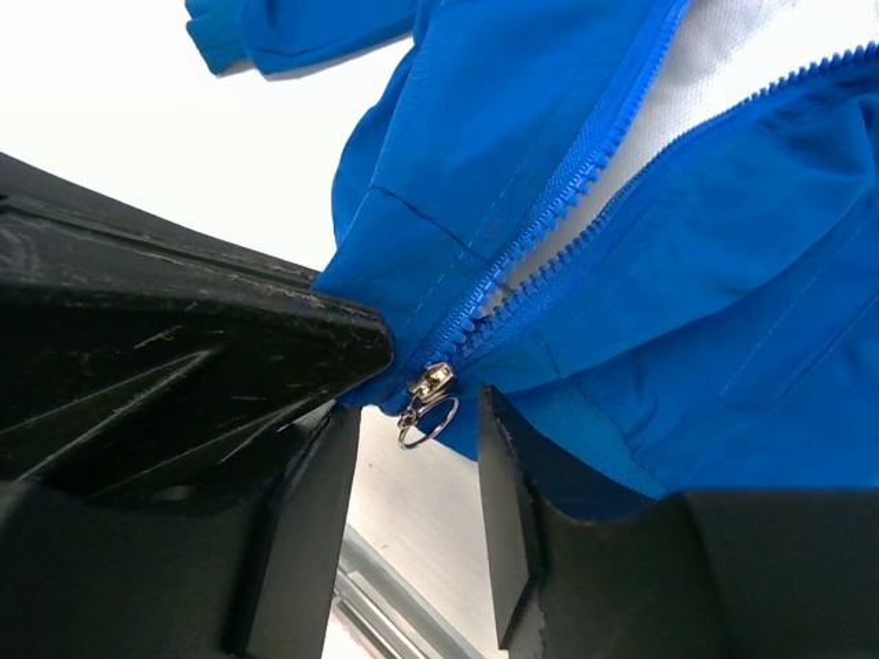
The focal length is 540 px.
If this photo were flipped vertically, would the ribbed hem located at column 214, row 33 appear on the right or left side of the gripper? left
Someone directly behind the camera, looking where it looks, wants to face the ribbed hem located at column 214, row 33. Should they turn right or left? left
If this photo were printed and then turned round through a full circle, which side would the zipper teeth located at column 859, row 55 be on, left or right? right
